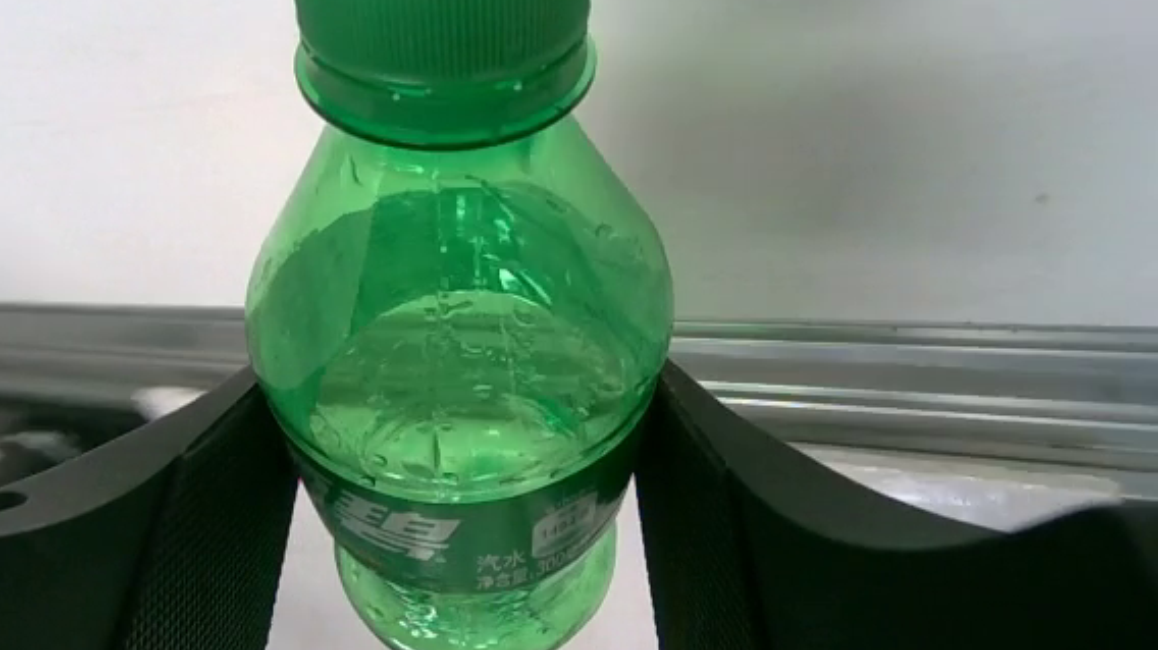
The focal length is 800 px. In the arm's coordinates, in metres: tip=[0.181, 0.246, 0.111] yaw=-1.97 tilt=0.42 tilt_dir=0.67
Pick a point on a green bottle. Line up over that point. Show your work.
Green bottle: pixel (461, 292)
Going straight down, the gripper lands at: (472, 361)
Gap right in the image ≈ 0.013 m
Gap up in the image ≈ 0.047 m
Image right, in the arm's axes = (cos(yaw), sin(yaw)) = (cos(-1.97), sin(-1.97)) = (-0.389, -0.921)
Image up, in the arm's axes = (-sin(yaw), cos(yaw)) = (0.921, -0.389)
Move = gap right × image right + gap up × image up = 0.013 × (-0.389, -0.921) + 0.047 × (0.921, -0.389) = (0.038, -0.030) m
New position = tip + move = (0.181, 0.246) + (0.038, -0.030) = (0.219, 0.216) m
Length of the move = √(0.038² + (-0.030)²) = 0.048 m
Lined up before moving (within 0.02 m)? 0.048 ≥ 0.02, so no
